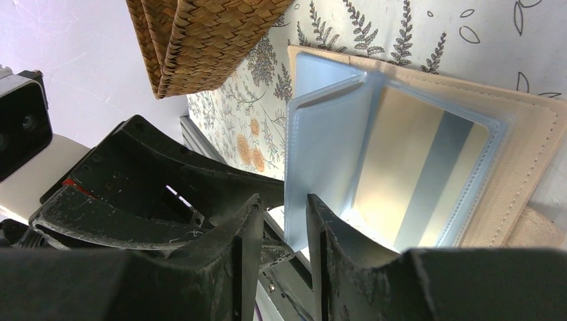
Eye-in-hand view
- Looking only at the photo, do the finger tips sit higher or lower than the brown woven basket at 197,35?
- lower
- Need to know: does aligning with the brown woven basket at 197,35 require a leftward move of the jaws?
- yes
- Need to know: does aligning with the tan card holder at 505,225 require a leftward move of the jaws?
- no
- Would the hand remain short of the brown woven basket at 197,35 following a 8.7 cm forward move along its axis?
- yes
